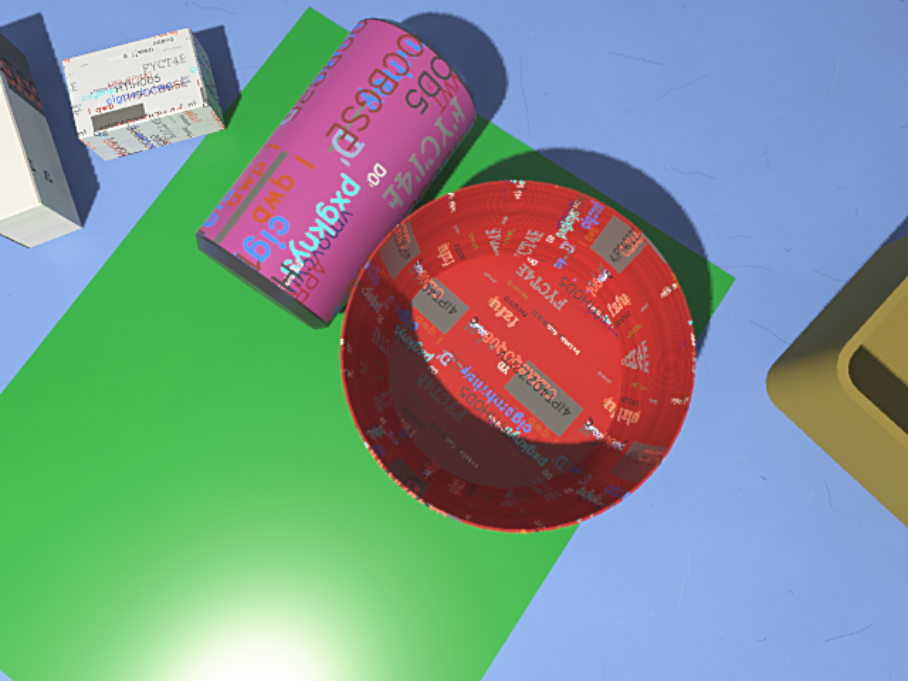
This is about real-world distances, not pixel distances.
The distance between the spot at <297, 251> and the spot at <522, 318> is 10.8 cm.
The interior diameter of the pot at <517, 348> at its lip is 12.9 cm.
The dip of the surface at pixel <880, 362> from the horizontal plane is 0°.
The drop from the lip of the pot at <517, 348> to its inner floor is 5.8 cm.
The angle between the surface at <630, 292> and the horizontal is 77°.
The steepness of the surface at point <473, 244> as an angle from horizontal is 72°.
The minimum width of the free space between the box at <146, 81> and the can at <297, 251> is 4.2 cm.
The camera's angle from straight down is 9°.
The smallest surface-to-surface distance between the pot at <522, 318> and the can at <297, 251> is 0.9 cm.
